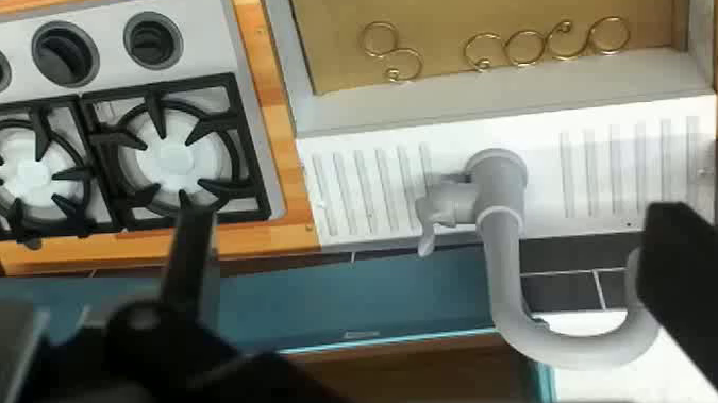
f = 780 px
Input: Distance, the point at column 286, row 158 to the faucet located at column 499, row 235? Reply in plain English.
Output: Roughly 8.1 in in a straight line.
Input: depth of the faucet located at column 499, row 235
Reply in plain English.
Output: I'd estimate 23.7 in.
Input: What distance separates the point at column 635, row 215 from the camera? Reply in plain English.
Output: Its depth is about 26.0 in.
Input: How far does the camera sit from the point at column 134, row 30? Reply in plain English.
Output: About 24.9 in.
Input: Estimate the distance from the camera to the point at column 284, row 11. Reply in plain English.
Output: Roughly 26.6 in.
